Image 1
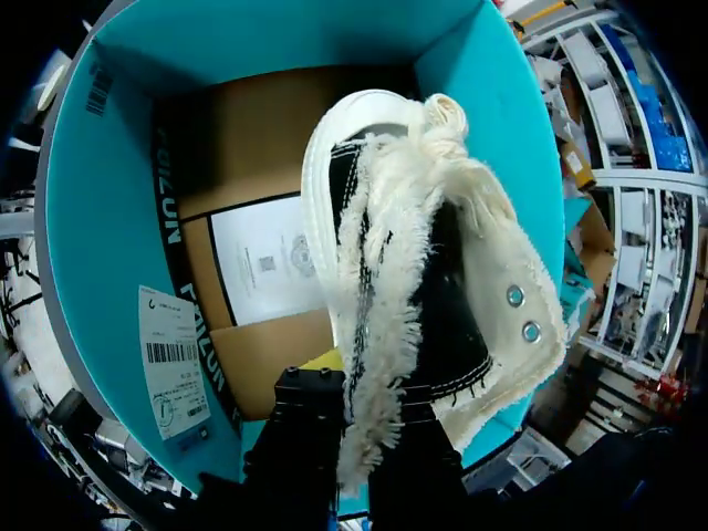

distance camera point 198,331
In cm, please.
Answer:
From where the picture was taken, point 198,331 is about 18.2 cm away.
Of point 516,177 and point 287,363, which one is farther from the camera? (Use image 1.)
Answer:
Between point 287,363 and point 516,177, the more distant from the lens is point 287,363.
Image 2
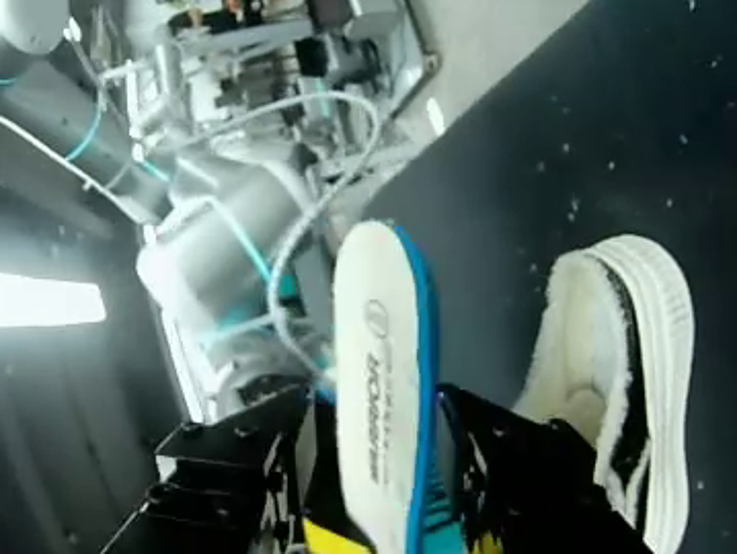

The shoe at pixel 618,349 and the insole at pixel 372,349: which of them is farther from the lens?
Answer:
Seen from the camera, of the shoe at pixel 618,349 and the insole at pixel 372,349 the further one is the shoe.
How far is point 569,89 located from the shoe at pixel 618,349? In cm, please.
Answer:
distance from point 569,89 to the shoe at pixel 618,349 is roughly 15.3 cm
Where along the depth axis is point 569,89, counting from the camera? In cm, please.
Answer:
Along the camera's viewing axis, point 569,89 is 22.2 cm out.
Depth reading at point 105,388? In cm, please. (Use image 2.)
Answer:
The depth of point 105,388 is 404.9 cm.
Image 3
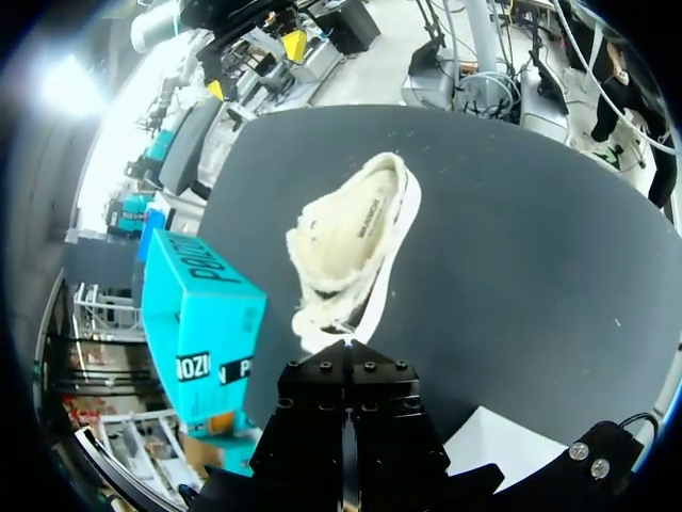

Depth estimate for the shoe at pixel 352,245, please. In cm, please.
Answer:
Looking through the camera, the shoe at pixel 352,245 is about 27.1 cm away.
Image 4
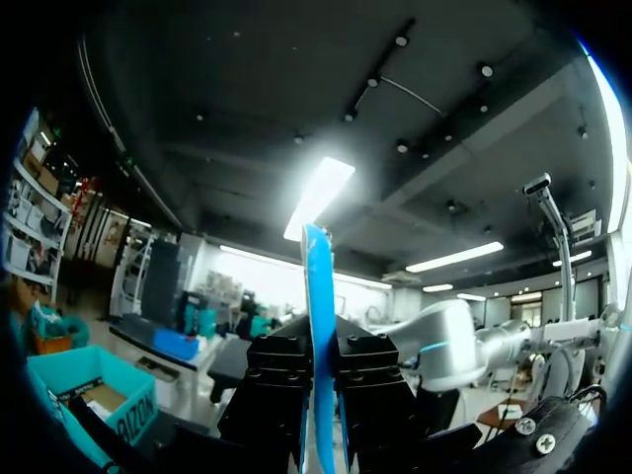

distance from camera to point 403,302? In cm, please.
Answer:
The distance between the lens and point 403,302 is 494.5 cm.
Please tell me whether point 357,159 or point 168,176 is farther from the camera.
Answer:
For point 357,159 versus point 168,176, the deeper object is point 168,176.
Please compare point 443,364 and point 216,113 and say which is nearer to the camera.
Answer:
The nearer to the camera, of point 443,364 and point 216,113, is point 443,364.
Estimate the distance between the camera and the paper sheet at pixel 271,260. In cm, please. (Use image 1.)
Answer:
The z-distance from the camera to the paper sheet at pixel 271,260 is 21.3 cm.
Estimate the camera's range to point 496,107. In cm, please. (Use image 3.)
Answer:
The camera sees point 496,107 at a depth of 69.4 cm.
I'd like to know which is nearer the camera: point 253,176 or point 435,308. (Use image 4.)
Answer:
When point 253,176 and point 435,308 are compared by distance to the camera, the closer is point 435,308.
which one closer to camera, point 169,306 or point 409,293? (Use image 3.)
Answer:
Of point 409,293 and point 169,306, the one nearer the lens is point 409,293.
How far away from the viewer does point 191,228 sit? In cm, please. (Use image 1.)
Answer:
Seen from the camera, point 191,228 lies at a depth of 18.6 cm.
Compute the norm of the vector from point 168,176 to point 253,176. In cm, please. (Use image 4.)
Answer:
The actual distance between point 168,176 and point 253,176 is close to 173.3 cm.
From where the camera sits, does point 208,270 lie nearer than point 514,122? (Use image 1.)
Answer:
nope
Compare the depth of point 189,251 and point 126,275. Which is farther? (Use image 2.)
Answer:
Of point 189,251 and point 126,275, the camera is farther from point 126,275.
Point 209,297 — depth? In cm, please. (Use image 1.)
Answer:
Point 209,297 is at a depth of 20.2 cm.
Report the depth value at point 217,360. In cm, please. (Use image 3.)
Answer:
Point 217,360 has a depth from the camera of 31.0 cm.
